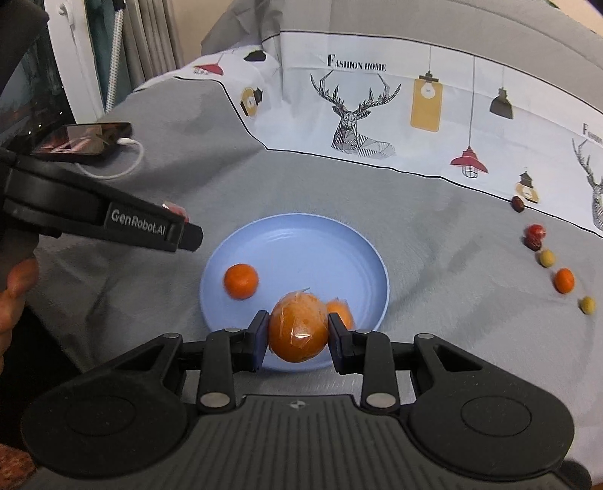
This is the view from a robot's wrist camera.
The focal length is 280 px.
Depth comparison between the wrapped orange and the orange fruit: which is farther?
The orange fruit.

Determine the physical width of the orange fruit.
0.041 meters.

